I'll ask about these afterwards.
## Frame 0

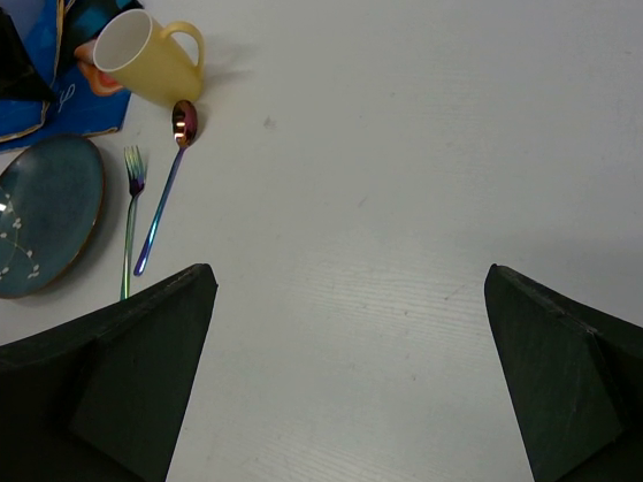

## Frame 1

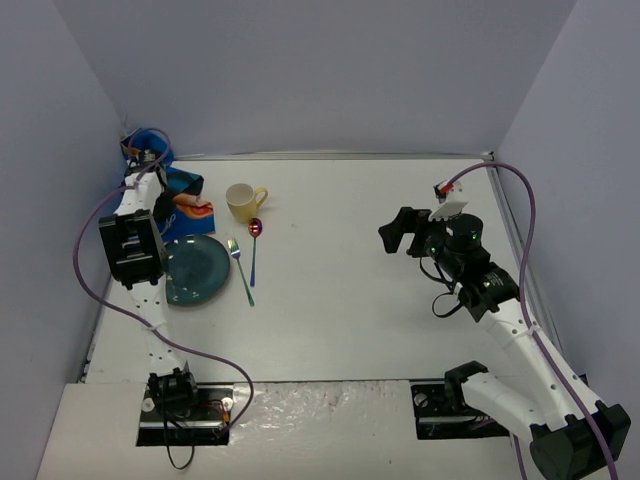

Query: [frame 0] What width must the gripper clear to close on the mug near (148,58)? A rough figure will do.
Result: 8 centimeters
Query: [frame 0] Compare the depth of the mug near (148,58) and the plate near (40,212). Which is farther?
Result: the plate
